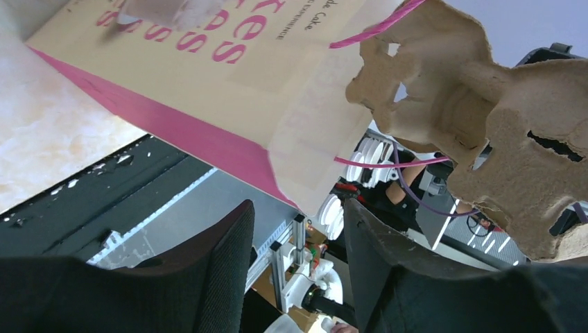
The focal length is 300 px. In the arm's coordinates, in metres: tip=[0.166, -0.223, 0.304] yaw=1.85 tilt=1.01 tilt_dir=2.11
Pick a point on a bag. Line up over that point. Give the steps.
Bag: pixel (229, 87)
Going straight down, the gripper lands at: (35, 83)
Offset right in the picture ≈ 0.034 m
Offset up in the picture ≈ 0.033 m
Picture right, in the arm's axes = (cos(yaw), sin(yaw)) = (cos(1.85), sin(1.85)) = (-0.276, 0.961)
Picture up, in the arm's axes = (-sin(yaw), cos(yaw)) = (-0.961, -0.276)
Move = offset right × picture right + offset up × picture up = 0.034 × (-0.276, 0.961) + 0.033 × (-0.961, -0.276) = (-0.041, 0.024) m
New position = tip + move = (0.166, -0.223) + (-0.041, 0.024) = (0.125, -0.199) m
Distance to move = √((-0.041)² + 0.024²) = 0.048 m
Lined up to begin with (within 0.02 m)? 0.048 ≥ 0.02, so no
